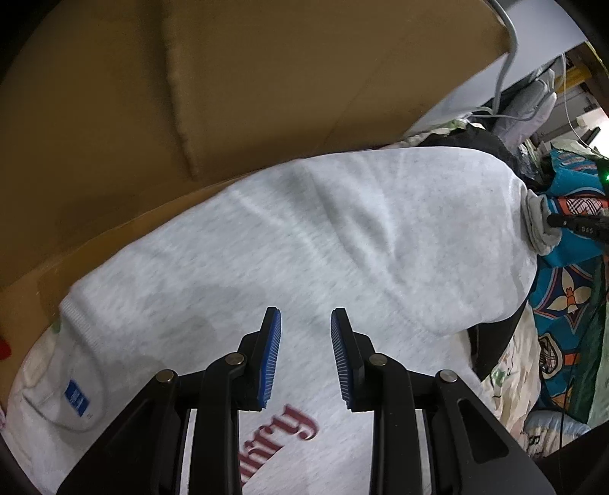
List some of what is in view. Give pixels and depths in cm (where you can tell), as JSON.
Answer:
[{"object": "light grey sweatshirt", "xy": [305, 244], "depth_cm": 18.7}, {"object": "cuff", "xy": [537, 225]}]

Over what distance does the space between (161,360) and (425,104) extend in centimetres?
33.5

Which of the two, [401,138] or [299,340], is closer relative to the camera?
[299,340]

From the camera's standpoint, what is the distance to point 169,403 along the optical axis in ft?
0.177

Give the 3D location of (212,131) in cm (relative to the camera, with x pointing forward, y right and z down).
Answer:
(12.7, -5.9, -8.0)

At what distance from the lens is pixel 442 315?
19.9cm

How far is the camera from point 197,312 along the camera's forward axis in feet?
0.519

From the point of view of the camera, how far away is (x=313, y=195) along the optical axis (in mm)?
184

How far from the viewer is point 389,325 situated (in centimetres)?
19.7

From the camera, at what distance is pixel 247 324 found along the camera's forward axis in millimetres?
169

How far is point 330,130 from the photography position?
0.186 m

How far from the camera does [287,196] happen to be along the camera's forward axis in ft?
0.596

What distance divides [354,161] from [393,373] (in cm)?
17.5

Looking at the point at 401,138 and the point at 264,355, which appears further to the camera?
the point at 401,138

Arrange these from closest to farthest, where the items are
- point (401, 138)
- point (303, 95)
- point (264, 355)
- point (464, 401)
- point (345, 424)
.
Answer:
1. point (464, 401)
2. point (264, 355)
3. point (303, 95)
4. point (345, 424)
5. point (401, 138)

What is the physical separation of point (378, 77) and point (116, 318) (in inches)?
9.97

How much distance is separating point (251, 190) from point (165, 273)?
0.298ft

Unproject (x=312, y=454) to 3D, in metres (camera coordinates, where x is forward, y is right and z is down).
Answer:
(0.165, 0.008, 0.189)
